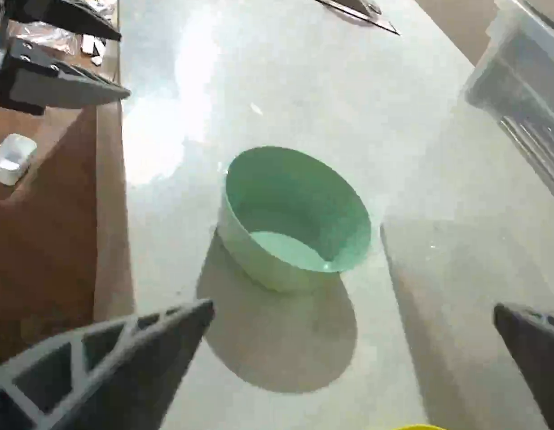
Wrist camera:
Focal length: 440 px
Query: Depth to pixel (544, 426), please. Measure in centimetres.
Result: 25.0
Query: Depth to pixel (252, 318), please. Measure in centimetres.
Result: 29.6
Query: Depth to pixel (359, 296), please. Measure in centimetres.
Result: 34.8
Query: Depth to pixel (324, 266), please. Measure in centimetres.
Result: 34.8
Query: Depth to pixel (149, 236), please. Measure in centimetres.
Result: 30.5
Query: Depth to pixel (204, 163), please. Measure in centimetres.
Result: 37.2
